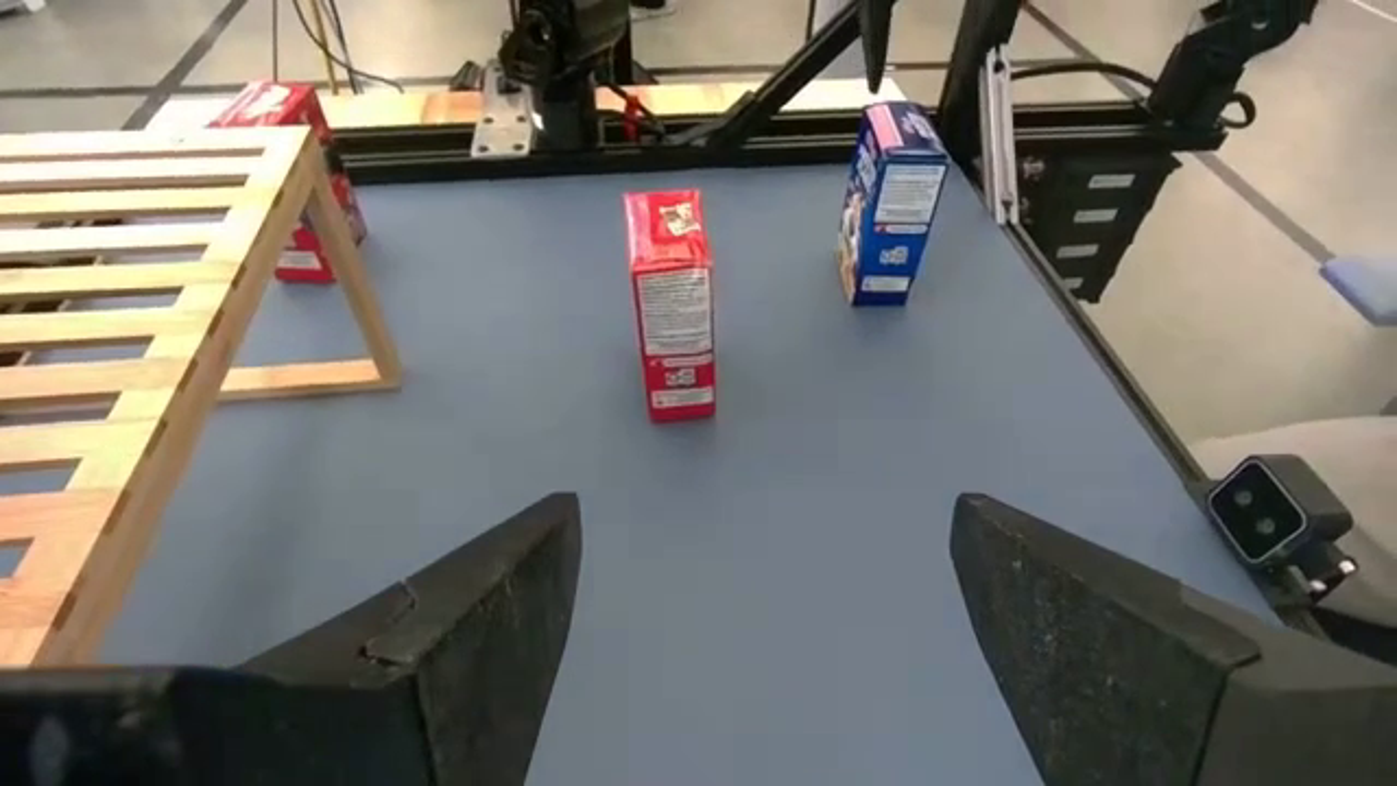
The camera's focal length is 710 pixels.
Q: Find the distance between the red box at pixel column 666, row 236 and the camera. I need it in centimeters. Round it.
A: 36
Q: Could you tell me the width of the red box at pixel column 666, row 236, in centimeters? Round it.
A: 4
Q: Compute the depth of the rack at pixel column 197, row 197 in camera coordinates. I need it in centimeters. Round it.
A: 30
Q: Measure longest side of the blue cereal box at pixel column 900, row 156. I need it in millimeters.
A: 135
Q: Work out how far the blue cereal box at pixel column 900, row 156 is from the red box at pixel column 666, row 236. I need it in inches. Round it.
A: 7
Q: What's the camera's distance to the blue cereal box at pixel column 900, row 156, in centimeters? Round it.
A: 43
